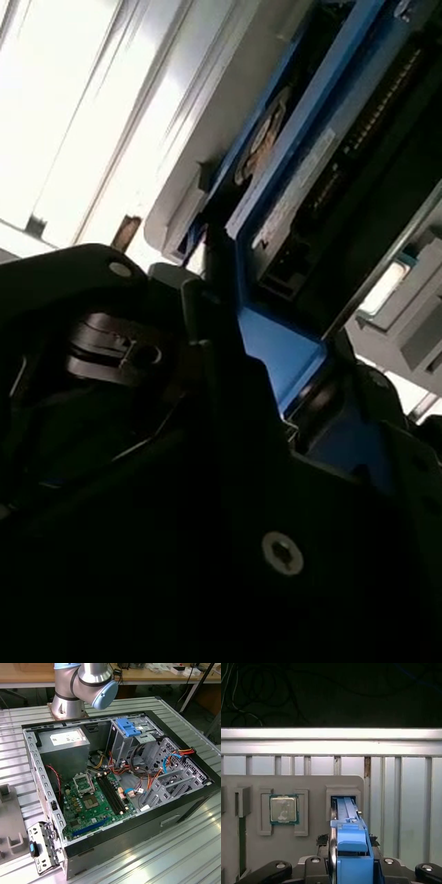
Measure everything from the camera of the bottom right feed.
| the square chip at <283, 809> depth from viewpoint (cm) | 25.5 |
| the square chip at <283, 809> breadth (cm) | 3.5 |
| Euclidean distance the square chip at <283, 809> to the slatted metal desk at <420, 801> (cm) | 17.7 |
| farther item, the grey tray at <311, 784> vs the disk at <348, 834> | grey tray |
